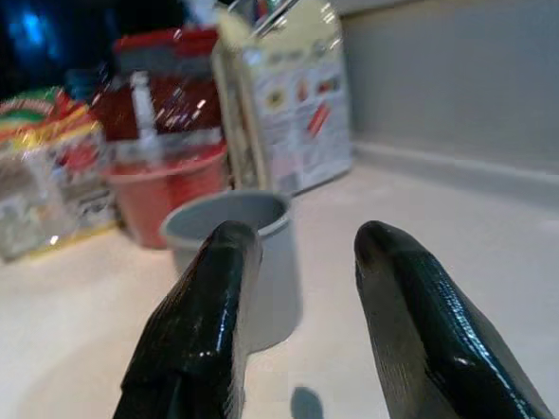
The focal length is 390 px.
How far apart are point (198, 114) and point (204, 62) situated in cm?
7.5

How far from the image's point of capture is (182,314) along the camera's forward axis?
65 millimetres

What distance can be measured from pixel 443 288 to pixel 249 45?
38.2 centimetres

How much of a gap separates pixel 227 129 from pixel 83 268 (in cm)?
21.9

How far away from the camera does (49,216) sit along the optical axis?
0.408m

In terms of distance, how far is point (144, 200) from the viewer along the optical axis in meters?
0.366

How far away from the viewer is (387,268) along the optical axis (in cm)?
8.0

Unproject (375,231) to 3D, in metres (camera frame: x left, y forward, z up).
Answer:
(-0.023, 0.094, -0.005)

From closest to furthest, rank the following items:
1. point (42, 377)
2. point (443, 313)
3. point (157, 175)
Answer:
point (443, 313) < point (42, 377) < point (157, 175)

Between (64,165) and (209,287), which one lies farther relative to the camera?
(64,165)

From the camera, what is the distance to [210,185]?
14.95 inches

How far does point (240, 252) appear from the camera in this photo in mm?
81

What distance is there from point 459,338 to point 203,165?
0.328 meters

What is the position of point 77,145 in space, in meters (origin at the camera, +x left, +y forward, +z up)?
(0.216, 0.409, 0.069)

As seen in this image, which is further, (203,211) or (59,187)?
(59,187)

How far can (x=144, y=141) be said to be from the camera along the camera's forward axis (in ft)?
1.450

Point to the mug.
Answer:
(275,286)

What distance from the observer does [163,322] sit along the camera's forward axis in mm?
65
